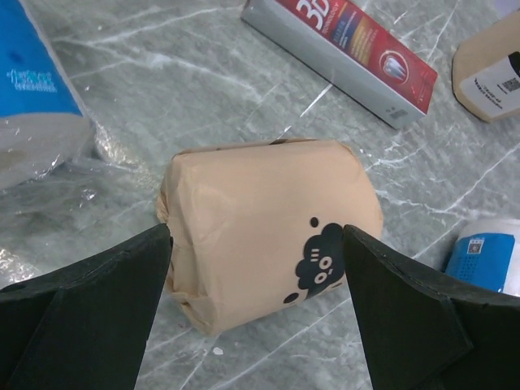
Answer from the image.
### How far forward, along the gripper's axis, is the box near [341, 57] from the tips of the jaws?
Looks like 193mm.

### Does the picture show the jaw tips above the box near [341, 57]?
No.

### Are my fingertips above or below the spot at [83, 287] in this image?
The fingertips appear above the spot at [83, 287] in the image.

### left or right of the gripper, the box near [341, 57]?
That's right.

